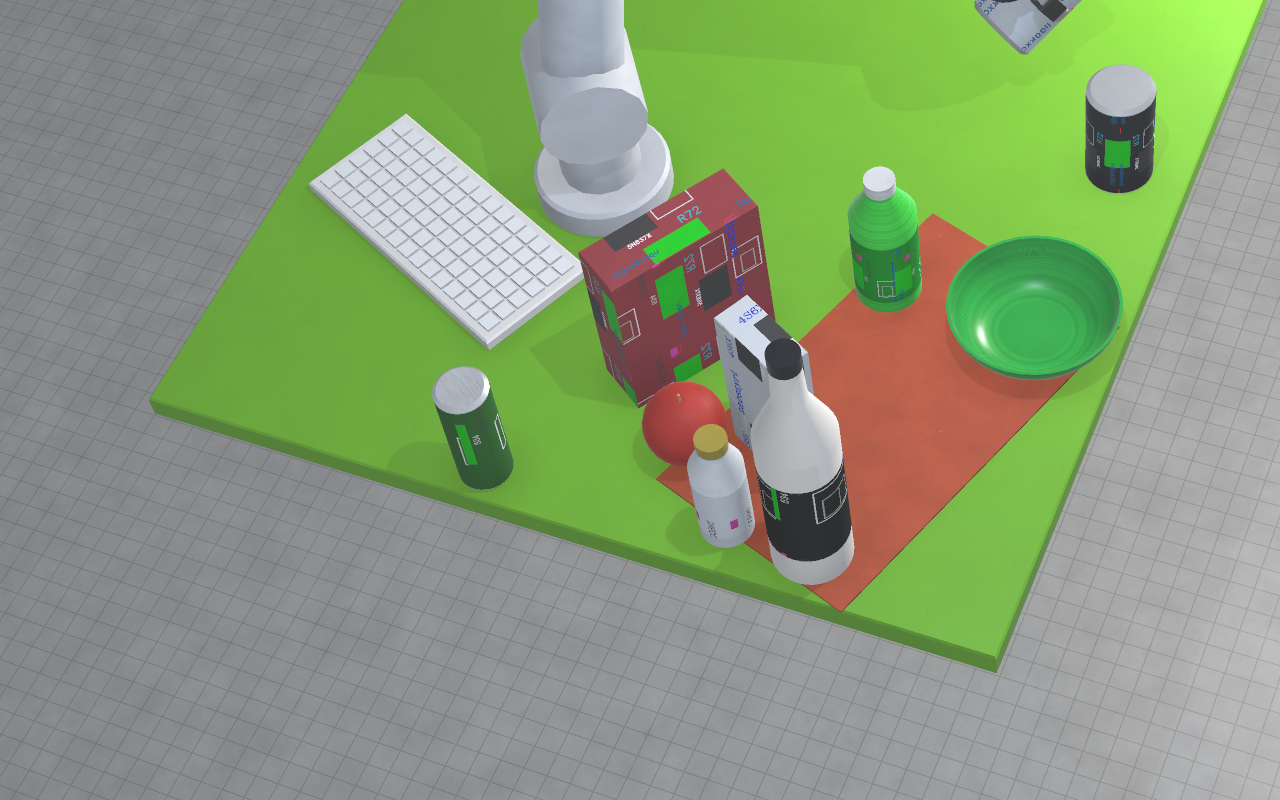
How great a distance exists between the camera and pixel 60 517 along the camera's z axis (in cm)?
361.3

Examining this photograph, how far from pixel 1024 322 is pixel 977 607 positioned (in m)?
0.313

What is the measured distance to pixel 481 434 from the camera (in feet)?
7.650

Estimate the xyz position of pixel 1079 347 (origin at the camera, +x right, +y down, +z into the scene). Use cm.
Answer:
(41.3, -4.9, 239.8)

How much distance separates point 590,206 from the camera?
8.349ft

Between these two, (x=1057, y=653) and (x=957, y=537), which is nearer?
(x=957, y=537)

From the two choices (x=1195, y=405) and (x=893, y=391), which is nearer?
(x=893, y=391)

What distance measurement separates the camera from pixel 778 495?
2.185 metres

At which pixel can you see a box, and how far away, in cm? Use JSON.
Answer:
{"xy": [675, 283], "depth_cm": 233.4}

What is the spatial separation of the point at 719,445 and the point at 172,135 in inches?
79.30

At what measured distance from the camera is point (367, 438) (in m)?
2.460

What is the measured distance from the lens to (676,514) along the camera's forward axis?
92.95 inches

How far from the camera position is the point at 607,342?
2405 mm

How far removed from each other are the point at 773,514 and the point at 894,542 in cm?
14.7

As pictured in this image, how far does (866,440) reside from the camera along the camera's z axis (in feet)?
7.800

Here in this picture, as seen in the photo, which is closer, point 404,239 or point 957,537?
point 957,537

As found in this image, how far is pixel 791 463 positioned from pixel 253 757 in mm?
1421

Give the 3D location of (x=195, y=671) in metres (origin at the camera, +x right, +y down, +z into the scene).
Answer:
(-0.598, 0.365, 3.433)

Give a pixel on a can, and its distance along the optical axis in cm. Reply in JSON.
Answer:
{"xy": [1120, 128], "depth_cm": 242.5}
